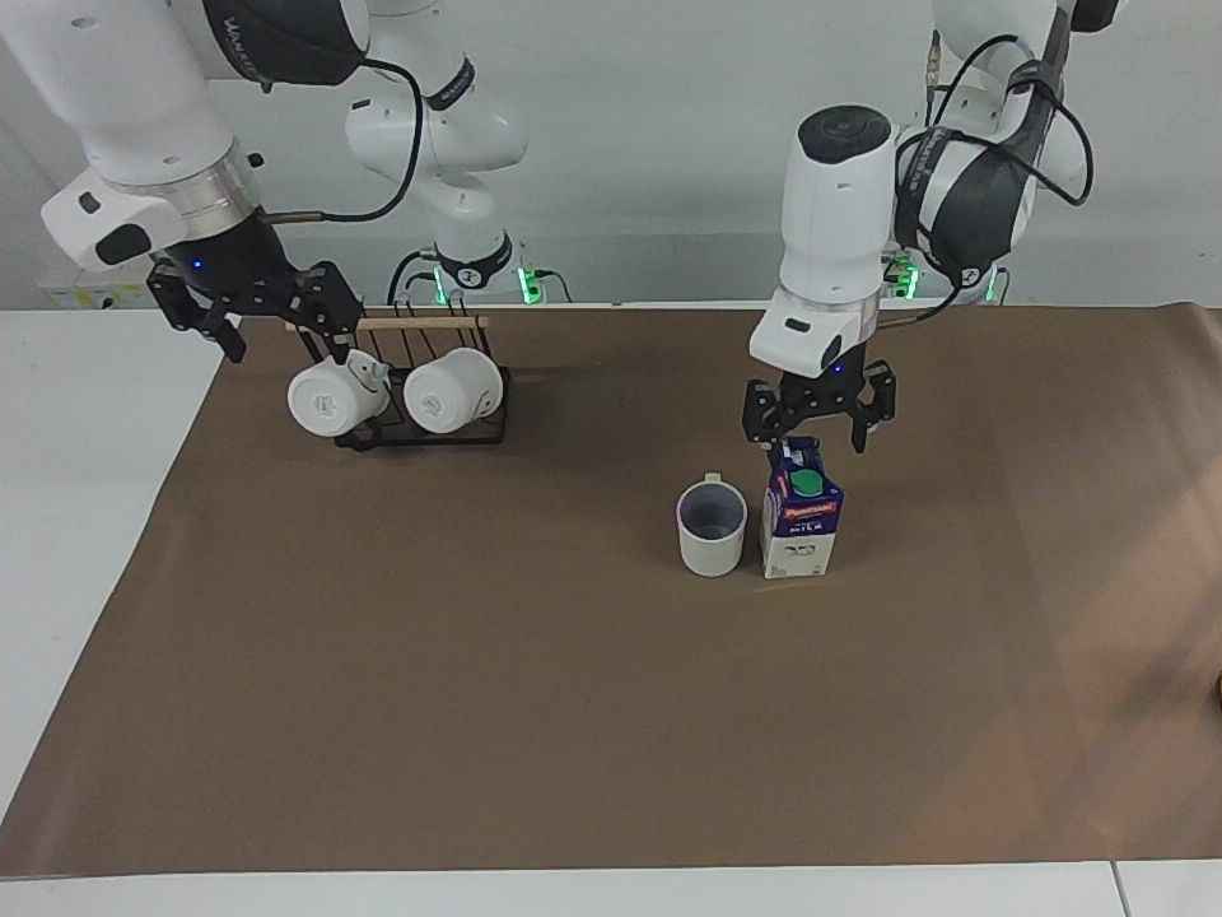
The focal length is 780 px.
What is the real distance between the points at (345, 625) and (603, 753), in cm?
34.8
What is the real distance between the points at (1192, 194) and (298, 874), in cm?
214.1
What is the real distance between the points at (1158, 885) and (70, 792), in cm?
111.2
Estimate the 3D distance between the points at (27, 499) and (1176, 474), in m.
1.528
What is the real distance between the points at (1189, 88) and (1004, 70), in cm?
125.2
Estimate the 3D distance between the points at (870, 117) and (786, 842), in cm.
68.0
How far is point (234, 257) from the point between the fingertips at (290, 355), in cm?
14.8
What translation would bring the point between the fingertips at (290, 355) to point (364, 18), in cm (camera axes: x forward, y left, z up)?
-16.1, -14.0, 21.4
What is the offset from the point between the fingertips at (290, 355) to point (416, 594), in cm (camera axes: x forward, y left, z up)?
24.3, -1.9, -25.7
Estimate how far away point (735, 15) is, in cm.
148.2
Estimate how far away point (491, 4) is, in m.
1.445
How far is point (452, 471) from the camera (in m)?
1.055
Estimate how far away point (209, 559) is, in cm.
96.7
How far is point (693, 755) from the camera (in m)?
0.844
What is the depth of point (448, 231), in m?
1.209
